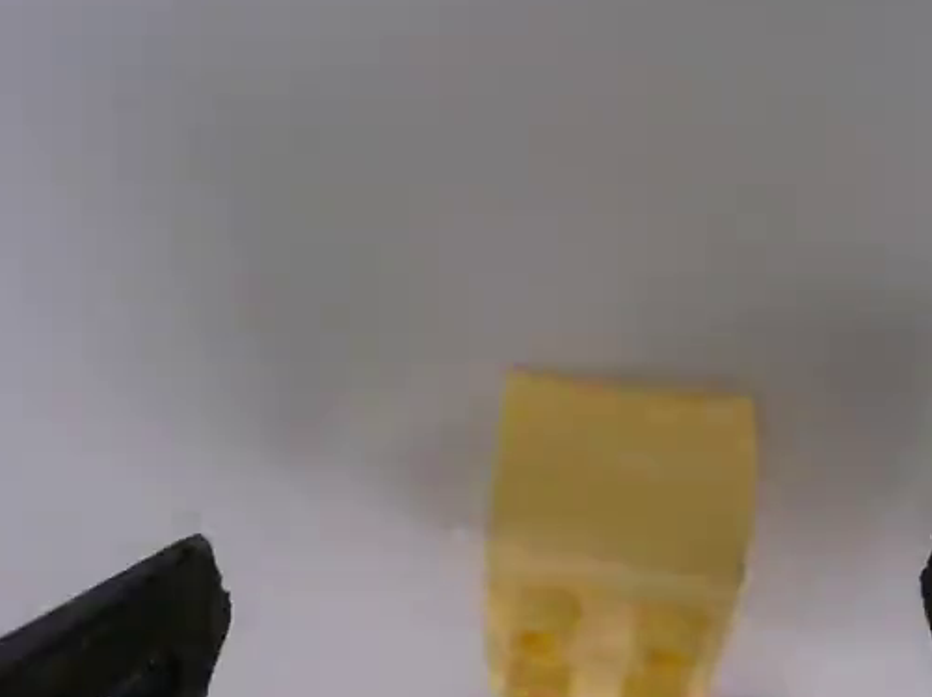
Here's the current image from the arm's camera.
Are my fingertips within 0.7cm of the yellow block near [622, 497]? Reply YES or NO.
NO
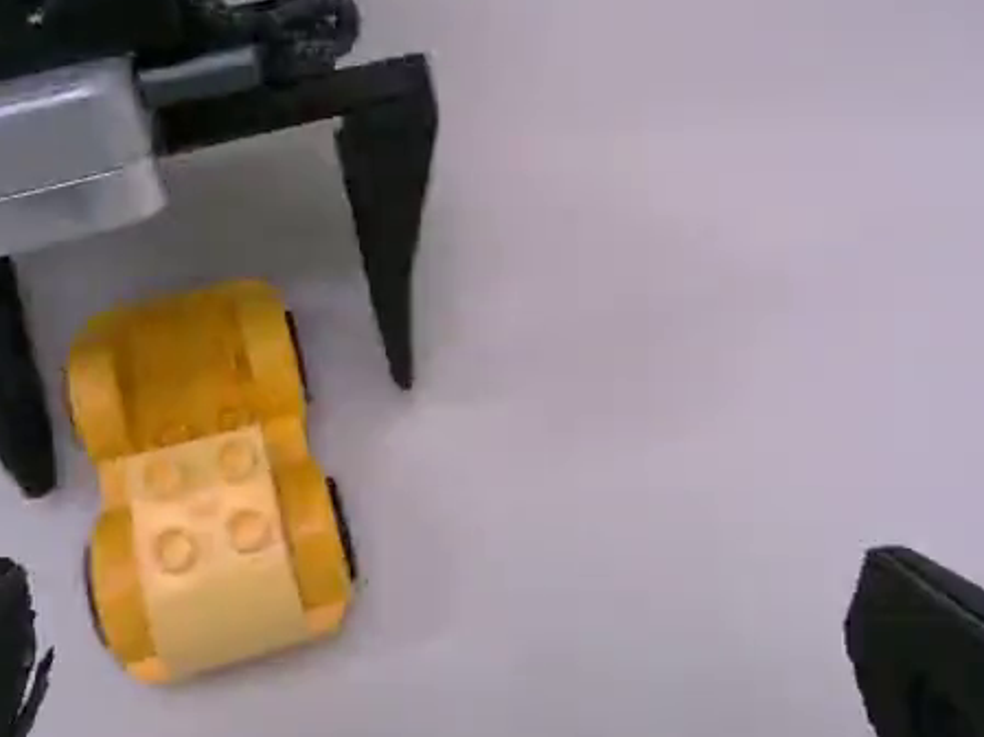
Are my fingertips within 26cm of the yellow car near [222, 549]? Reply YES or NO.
YES
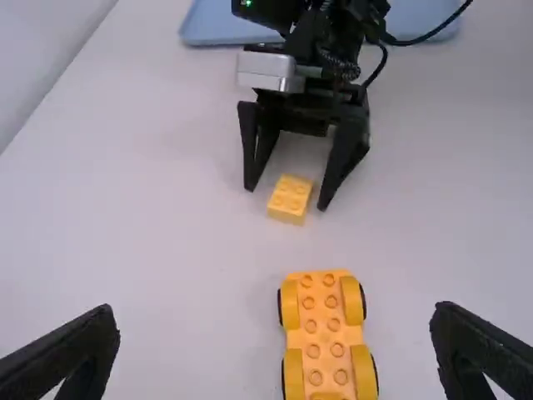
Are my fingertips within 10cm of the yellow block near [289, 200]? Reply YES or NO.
NO
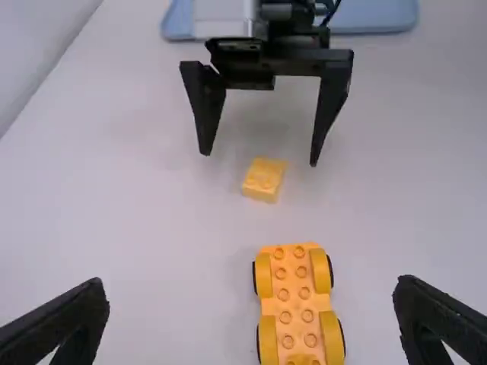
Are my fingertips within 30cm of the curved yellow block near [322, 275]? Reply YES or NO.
YES
